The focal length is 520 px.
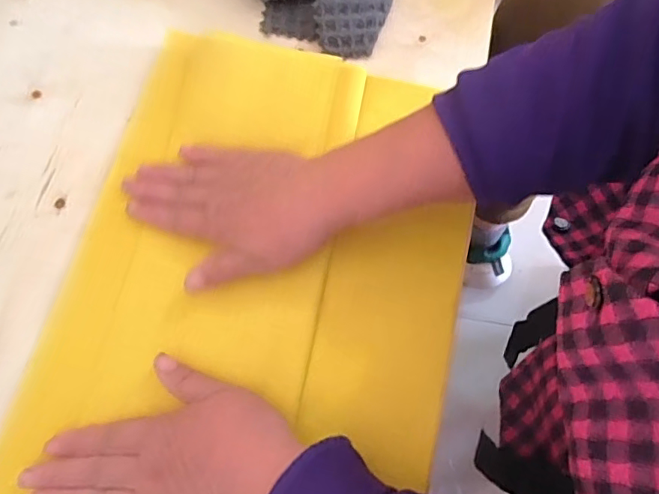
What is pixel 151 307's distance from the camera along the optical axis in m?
0.39

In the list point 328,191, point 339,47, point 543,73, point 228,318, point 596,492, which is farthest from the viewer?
point 339,47

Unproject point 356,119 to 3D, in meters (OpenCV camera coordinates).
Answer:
(0.023, -0.105, 0.423)

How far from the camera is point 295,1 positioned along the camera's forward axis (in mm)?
454

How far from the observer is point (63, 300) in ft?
1.33

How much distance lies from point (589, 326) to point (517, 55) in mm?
169

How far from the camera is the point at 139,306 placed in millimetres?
393

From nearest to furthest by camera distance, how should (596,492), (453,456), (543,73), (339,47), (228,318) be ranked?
(596,492) → (543,73) → (228,318) → (339,47) → (453,456)

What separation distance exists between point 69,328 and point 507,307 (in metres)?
0.59

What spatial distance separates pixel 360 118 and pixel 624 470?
309mm

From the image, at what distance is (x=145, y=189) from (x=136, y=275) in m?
0.06

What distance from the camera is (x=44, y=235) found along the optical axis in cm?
42.5

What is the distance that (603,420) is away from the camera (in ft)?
0.71

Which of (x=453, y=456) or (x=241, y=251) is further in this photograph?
(x=453, y=456)

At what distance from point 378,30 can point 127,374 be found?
0.33 m

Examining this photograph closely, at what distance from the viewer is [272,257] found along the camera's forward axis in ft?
1.15

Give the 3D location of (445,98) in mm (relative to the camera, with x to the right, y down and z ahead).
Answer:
(74, -95, 321)

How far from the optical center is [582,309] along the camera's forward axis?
0.729ft

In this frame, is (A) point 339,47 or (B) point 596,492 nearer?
(B) point 596,492

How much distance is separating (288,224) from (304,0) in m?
0.23

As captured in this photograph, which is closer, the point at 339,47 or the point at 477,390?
the point at 339,47

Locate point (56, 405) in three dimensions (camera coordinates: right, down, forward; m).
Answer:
(-0.176, 0.103, 0.374)

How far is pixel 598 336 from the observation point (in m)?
0.21
